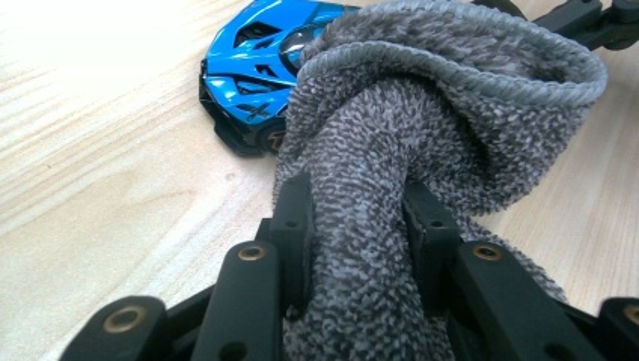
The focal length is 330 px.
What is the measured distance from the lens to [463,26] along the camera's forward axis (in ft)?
0.253

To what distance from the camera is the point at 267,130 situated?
0.390 feet

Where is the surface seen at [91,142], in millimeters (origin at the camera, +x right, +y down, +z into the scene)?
(-86, -15, 121)

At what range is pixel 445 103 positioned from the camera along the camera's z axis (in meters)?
0.081

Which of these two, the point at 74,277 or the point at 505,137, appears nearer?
the point at 505,137

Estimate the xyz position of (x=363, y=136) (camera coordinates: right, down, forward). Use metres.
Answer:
(0.011, -0.011, 0.078)

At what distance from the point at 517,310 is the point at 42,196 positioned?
0.452 ft

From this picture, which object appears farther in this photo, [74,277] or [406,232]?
[74,277]

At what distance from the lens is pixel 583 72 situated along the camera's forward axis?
0.074 meters

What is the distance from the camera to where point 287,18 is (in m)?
0.136

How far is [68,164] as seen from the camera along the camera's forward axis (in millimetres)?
116

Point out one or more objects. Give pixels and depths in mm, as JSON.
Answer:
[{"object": "fuzzy grey cloth", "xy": [422, 136], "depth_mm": 81}]

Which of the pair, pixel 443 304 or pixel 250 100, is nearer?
pixel 443 304

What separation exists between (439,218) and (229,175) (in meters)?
0.084

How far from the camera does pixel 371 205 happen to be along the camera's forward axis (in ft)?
0.231

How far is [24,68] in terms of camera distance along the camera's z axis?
13.0 centimetres

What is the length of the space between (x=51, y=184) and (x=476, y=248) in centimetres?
13.2

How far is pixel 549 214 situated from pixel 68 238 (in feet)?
0.621
